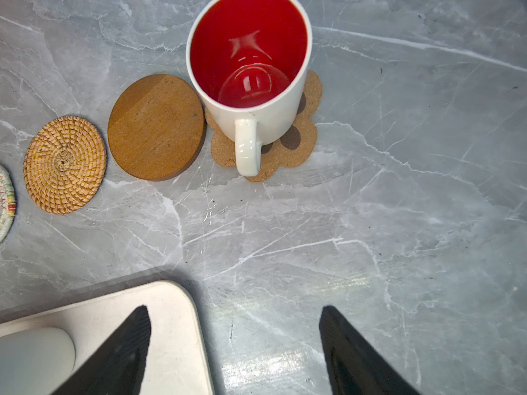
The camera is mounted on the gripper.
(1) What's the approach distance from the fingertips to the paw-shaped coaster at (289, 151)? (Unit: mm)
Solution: 147 millimeters.
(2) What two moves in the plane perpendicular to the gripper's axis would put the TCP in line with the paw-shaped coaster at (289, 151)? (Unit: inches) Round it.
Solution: Right 2 inches; up 1 inch.
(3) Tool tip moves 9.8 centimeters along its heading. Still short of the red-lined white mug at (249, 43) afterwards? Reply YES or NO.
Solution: YES.
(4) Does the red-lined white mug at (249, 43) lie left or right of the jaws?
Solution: Right.
